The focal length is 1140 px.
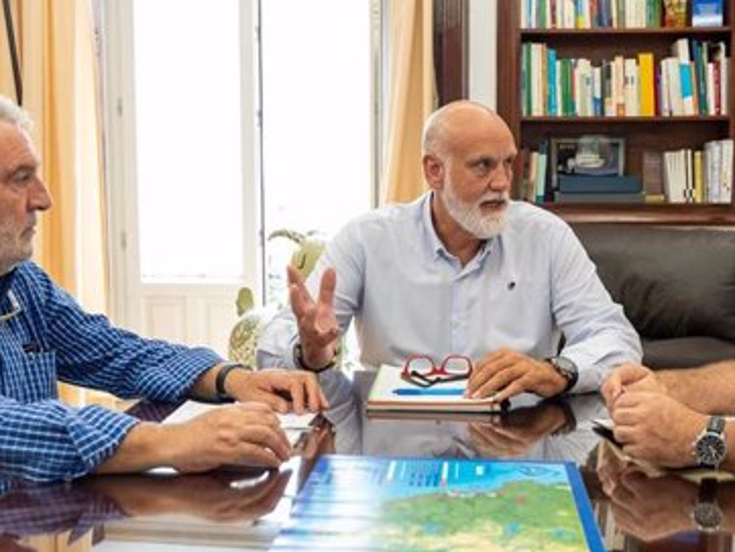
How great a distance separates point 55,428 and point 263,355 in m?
0.93

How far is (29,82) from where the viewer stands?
515 centimetres

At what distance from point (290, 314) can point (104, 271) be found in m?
3.31

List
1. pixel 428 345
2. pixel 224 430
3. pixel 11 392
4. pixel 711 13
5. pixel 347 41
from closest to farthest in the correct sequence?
pixel 224 430, pixel 11 392, pixel 428 345, pixel 711 13, pixel 347 41

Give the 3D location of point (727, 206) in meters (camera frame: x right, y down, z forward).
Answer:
(1.50, -0.29, 4.65)

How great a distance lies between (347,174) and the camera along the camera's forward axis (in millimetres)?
6214

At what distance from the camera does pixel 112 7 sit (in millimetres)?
6131

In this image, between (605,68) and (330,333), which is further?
(605,68)

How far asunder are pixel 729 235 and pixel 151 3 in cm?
343

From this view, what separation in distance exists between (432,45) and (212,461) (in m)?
3.60

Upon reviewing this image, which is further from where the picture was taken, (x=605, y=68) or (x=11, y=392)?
(x=605, y=68)

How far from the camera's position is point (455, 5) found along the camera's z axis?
4.71 m

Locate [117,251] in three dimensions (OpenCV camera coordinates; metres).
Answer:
(-1.36, -0.13, 6.31)

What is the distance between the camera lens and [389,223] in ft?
8.80

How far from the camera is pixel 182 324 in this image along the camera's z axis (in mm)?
6299

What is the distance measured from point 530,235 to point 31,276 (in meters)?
1.16

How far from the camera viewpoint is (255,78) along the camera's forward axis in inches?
238

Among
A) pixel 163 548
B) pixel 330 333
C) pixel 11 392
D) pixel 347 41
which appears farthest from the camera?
pixel 347 41

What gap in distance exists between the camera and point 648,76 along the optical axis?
4.65 metres

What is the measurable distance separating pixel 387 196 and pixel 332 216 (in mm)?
1422

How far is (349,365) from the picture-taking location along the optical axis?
449 cm

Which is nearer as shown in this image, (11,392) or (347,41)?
(11,392)

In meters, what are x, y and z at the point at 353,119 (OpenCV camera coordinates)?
(-0.07, -0.85, 6.19)
